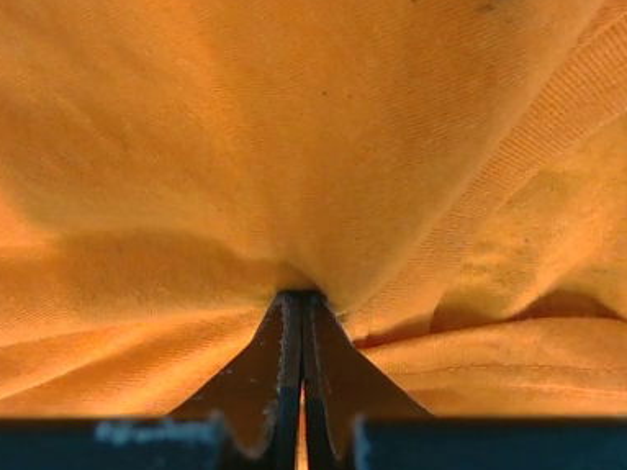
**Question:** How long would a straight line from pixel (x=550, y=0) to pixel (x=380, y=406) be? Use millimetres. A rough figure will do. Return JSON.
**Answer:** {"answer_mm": 72}

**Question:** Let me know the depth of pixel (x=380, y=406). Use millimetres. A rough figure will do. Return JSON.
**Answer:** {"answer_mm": 84}

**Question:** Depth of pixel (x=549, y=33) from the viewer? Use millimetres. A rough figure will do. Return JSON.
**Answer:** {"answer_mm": 108}

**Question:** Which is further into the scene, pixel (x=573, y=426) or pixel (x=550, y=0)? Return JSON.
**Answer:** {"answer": "pixel (x=550, y=0)"}

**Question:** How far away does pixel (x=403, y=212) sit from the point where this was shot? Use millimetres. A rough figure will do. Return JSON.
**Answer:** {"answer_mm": 128}

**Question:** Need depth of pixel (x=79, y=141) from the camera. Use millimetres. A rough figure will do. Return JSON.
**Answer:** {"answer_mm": 115}

